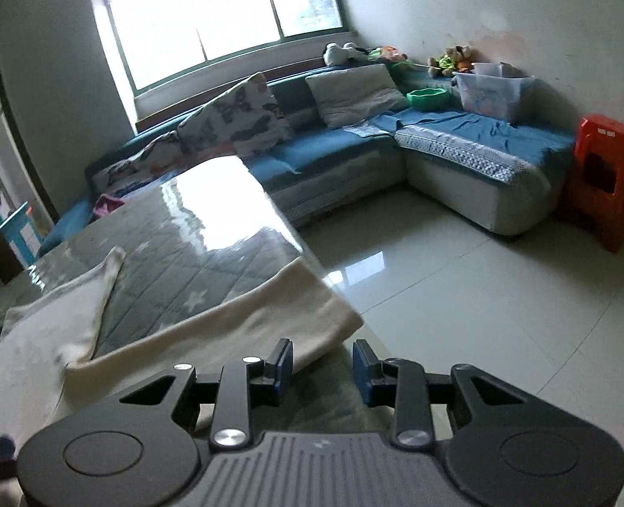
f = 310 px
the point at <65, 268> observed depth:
0.42 m
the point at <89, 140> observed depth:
1.55 m
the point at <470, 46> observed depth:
1.44 m
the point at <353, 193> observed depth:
1.56 m
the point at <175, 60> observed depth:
2.10 m
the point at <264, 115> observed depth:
1.76 m
